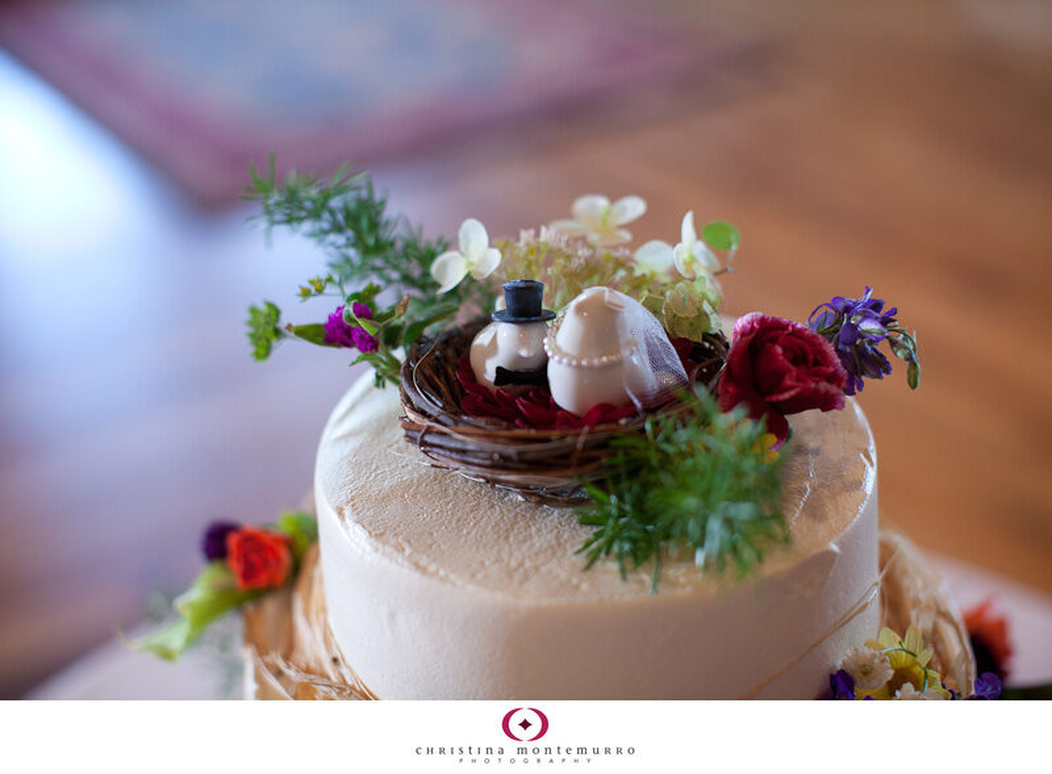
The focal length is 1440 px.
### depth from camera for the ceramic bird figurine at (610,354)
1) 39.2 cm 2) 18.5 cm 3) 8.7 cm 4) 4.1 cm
1

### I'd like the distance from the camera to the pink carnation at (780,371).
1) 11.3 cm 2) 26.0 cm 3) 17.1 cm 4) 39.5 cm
4

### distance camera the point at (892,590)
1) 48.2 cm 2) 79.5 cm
1

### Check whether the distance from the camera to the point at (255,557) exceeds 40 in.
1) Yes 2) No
2

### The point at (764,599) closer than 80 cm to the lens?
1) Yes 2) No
1

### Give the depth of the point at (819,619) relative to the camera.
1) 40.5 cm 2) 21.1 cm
1

